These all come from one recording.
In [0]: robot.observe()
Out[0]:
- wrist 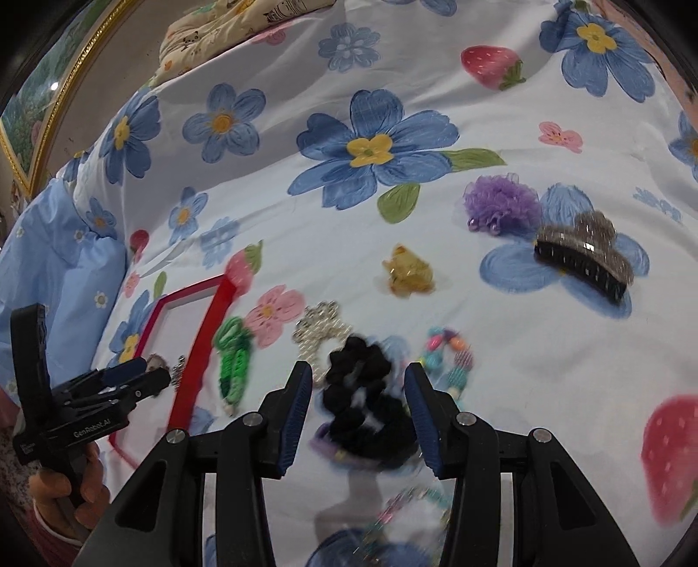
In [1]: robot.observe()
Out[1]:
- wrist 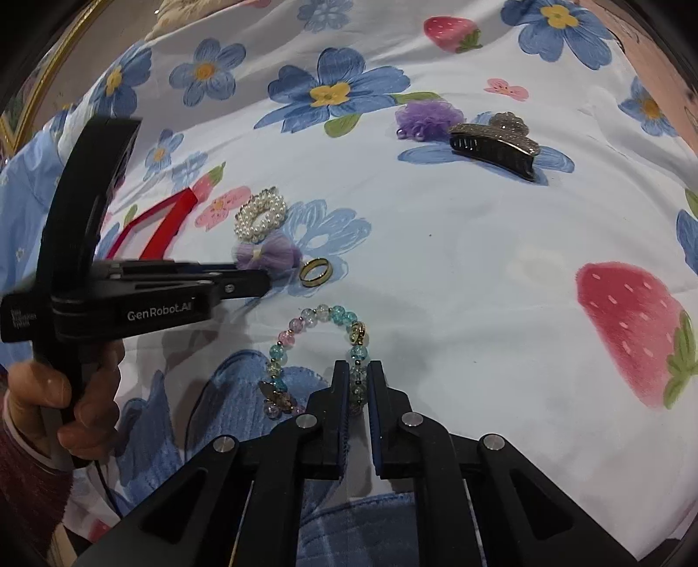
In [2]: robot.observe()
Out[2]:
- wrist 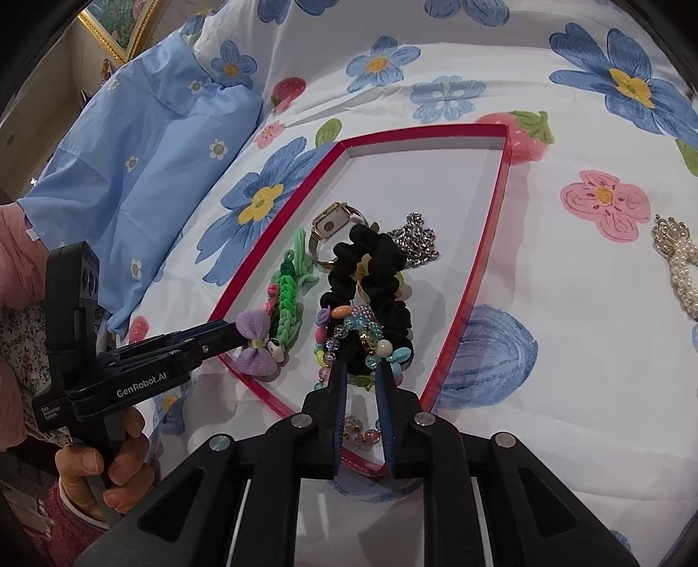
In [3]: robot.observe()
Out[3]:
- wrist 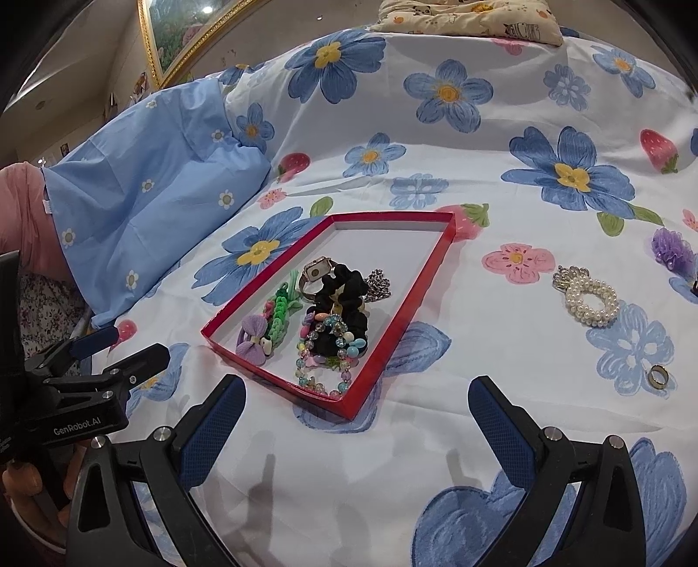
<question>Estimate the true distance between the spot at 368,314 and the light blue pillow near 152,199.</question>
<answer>about 71.9 centimeters</answer>
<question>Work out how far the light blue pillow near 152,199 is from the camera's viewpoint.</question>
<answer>about 56.0 centimeters</answer>
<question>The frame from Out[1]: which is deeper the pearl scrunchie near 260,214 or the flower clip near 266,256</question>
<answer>the pearl scrunchie</answer>
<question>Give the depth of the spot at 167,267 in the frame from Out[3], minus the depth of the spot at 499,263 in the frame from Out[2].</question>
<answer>36.4 centimeters</answer>
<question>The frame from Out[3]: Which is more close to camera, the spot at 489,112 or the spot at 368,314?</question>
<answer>the spot at 368,314</answer>
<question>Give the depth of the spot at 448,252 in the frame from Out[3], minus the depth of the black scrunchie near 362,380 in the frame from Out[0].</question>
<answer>13.8 centimeters</answer>
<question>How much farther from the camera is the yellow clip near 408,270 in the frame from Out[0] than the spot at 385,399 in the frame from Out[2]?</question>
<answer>11.8 centimeters</answer>
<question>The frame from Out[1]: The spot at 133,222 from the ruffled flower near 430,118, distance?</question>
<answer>about 53.9 centimeters</answer>
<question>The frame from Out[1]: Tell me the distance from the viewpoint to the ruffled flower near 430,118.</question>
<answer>about 23.0 centimeters</answer>
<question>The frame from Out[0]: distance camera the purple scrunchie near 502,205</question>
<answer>about 20.9 centimeters</answer>
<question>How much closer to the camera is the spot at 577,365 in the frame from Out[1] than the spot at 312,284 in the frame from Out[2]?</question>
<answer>13.0 centimeters</answer>
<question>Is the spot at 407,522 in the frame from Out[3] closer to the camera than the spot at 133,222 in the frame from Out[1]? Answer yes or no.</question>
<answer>yes</answer>
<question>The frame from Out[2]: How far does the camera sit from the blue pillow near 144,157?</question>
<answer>about 47.3 centimeters</answer>
